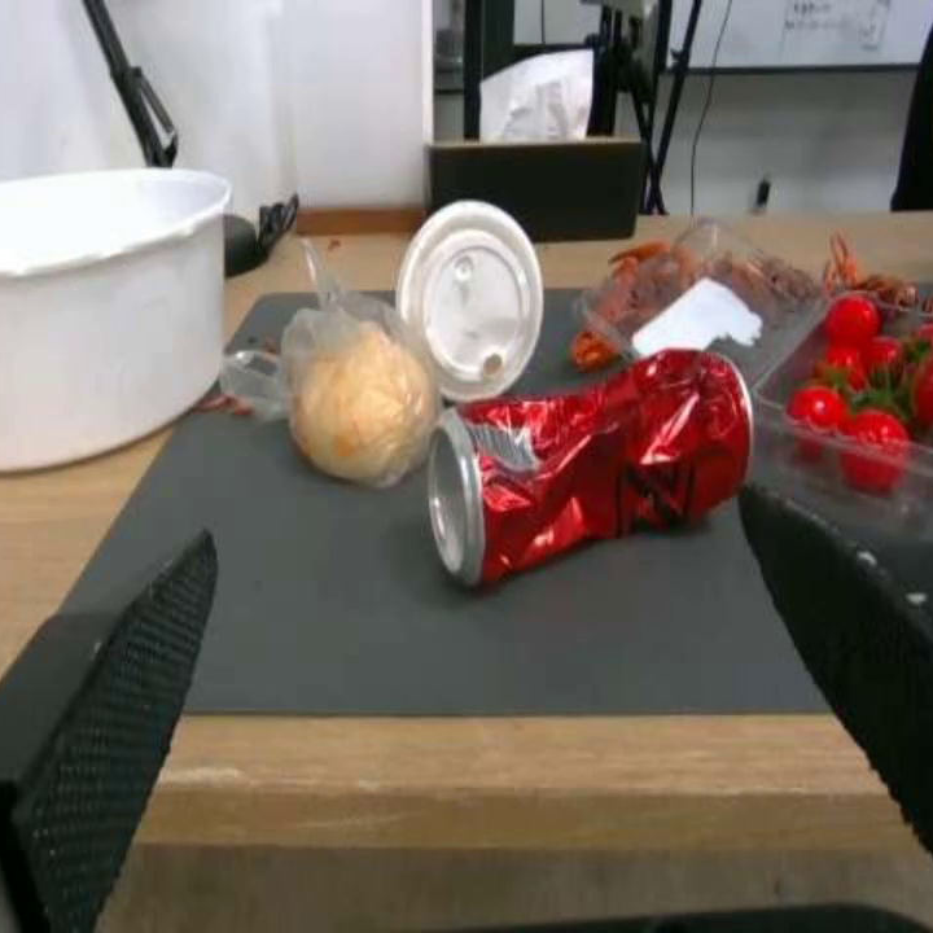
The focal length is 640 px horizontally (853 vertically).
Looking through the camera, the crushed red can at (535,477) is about 0.254m away.
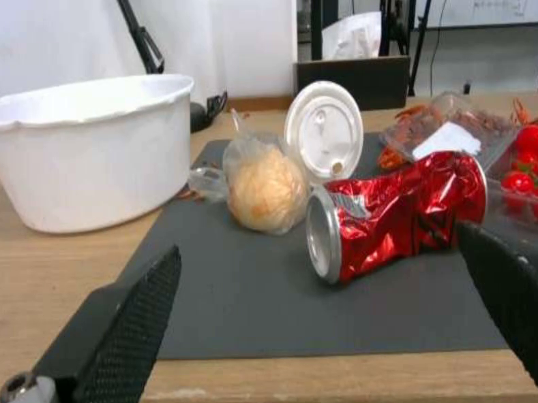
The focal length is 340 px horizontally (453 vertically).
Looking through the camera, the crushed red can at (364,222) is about 0.239m away.
